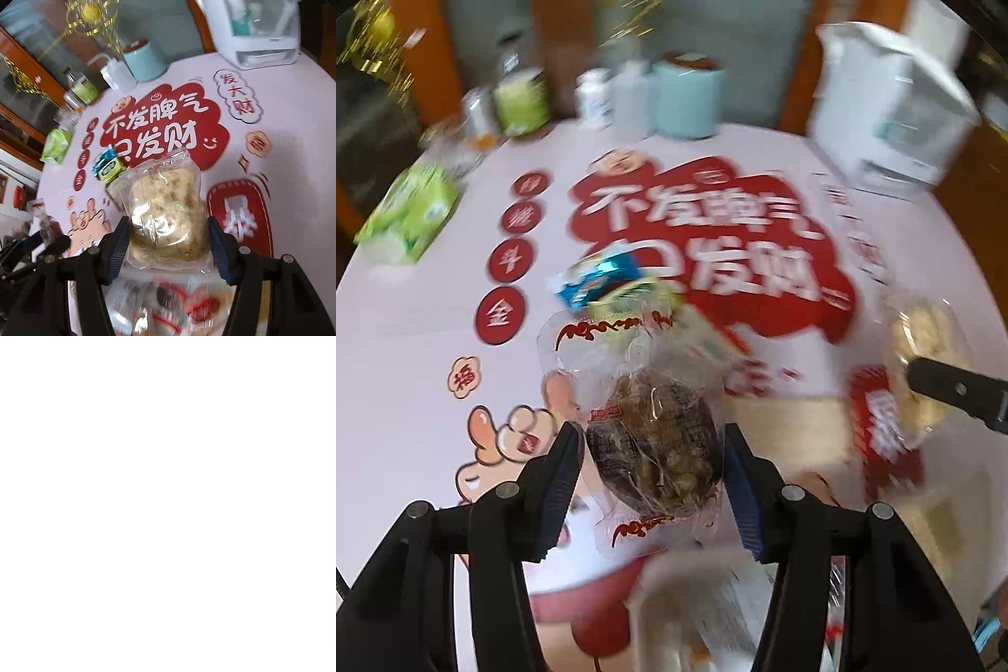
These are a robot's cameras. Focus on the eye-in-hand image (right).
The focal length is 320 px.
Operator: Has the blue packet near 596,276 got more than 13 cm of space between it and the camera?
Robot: Yes.
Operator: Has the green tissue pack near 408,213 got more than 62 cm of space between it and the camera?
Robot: No.
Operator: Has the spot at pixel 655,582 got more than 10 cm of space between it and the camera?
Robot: Yes.
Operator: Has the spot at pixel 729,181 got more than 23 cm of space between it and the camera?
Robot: Yes.
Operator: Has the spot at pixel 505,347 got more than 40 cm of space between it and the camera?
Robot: No.
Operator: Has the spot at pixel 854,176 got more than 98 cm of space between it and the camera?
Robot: No.
